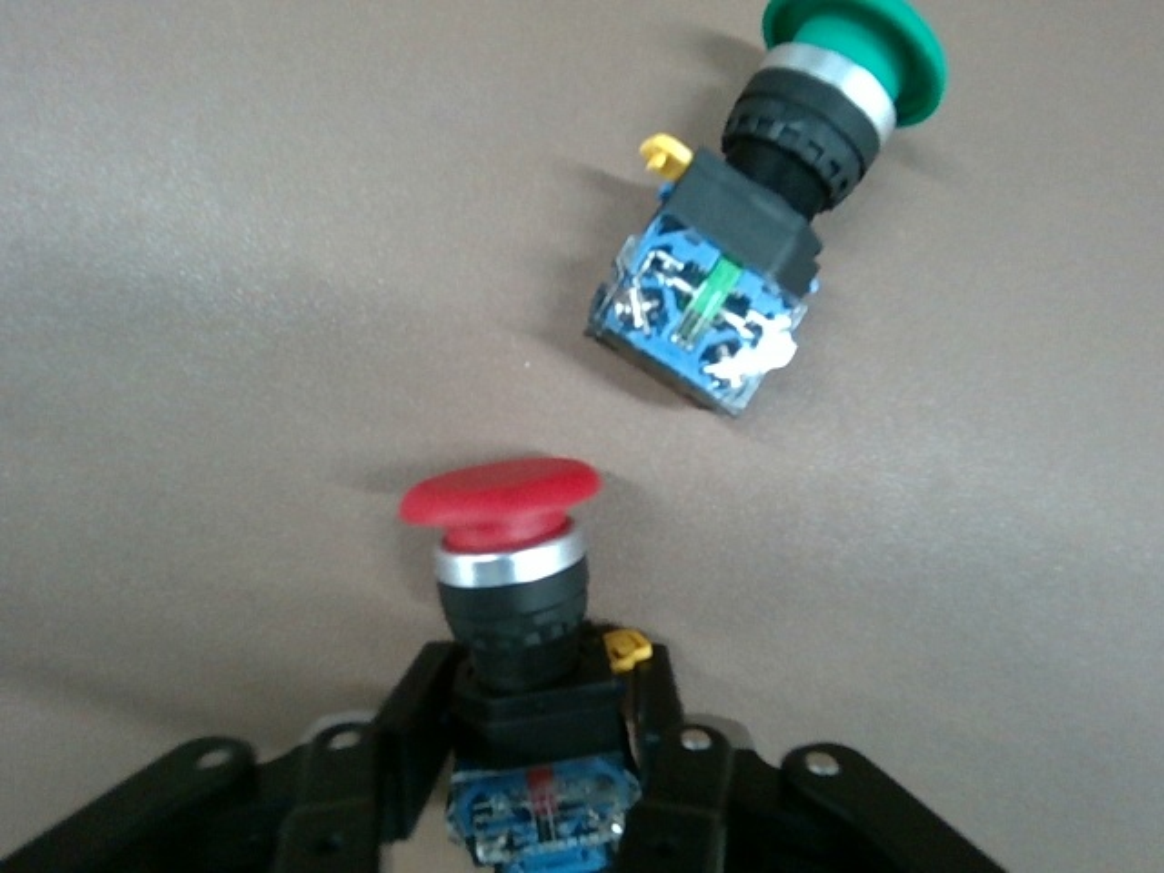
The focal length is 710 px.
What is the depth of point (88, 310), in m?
0.15
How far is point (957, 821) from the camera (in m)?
0.17
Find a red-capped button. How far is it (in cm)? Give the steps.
Position in the image: (506, 504)
Endpoints: (407, 523), (596, 491)
Size in pixels = √((596 - 407)² + (523 - 491)²) = 192 px
Actual size ≈ 3.6 cm
Distance = focal length × actual size / size in pixels = 710 × 3.6 / 192 = 13.3 cm
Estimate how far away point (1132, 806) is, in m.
0.17
